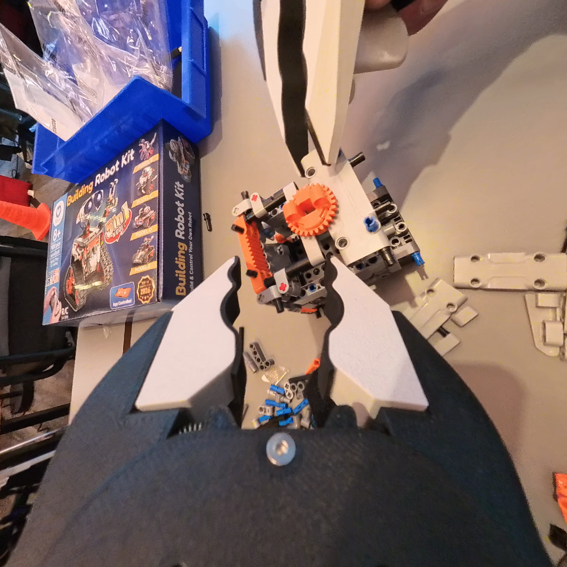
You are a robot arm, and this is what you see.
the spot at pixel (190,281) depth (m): 0.285
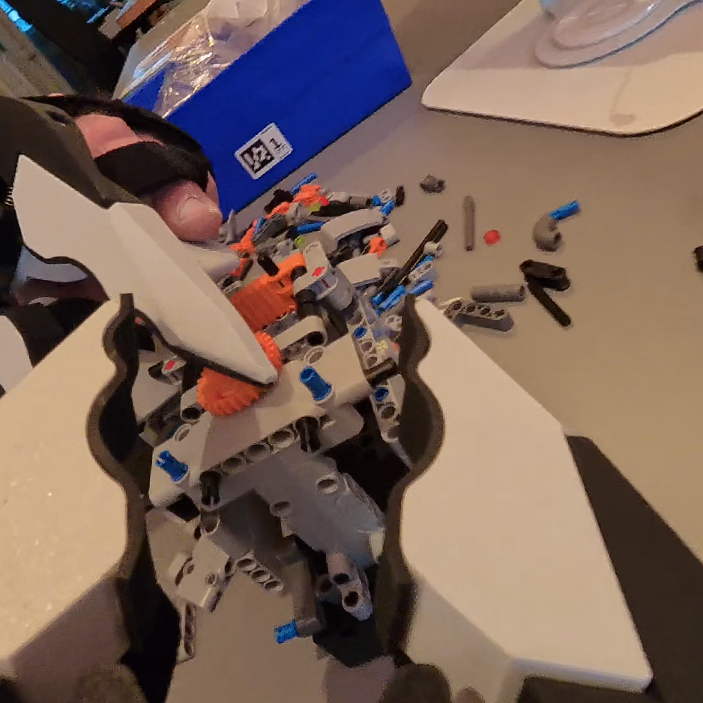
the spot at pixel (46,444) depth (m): 0.082
